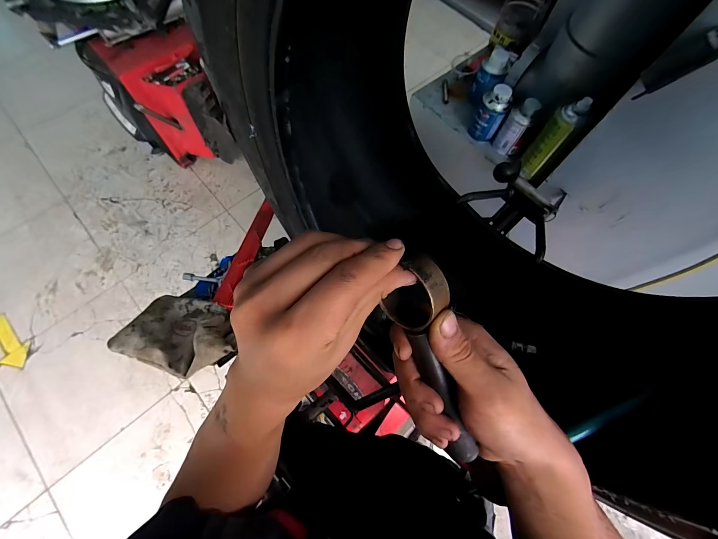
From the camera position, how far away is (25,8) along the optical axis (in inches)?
45.35

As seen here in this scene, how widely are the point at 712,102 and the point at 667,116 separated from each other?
0.042 metres

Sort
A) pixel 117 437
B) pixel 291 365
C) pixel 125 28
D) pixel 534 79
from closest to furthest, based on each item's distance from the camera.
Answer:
1. pixel 291 365
2. pixel 534 79
3. pixel 125 28
4. pixel 117 437

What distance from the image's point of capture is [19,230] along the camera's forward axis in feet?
5.298

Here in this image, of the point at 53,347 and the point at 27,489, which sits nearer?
the point at 27,489

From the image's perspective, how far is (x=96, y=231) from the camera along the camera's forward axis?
5.351ft

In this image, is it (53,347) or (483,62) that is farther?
(53,347)

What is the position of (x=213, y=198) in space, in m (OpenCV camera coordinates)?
(-0.794, -0.384, 1.711)

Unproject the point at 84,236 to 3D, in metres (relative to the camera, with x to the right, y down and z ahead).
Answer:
(-1.420, -0.170, 1.623)

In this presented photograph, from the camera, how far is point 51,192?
1.690 meters

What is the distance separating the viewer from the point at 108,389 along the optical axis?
1.391 meters

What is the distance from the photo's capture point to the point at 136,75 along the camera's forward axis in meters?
1.329

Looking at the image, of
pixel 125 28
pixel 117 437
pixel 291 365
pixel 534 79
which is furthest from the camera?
pixel 117 437

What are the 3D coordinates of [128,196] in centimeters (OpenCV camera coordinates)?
(-124.4, -39.1, 169.6)

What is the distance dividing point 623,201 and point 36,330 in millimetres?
2171

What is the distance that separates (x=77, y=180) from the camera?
1.728 m

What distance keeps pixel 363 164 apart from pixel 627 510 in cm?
53.4

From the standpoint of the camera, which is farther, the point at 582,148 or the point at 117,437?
the point at 117,437

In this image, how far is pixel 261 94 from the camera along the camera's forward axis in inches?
11.25

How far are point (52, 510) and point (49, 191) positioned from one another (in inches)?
59.31

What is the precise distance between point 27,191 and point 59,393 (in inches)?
44.25

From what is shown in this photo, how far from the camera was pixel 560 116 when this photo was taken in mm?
567

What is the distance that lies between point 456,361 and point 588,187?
1.904 feet
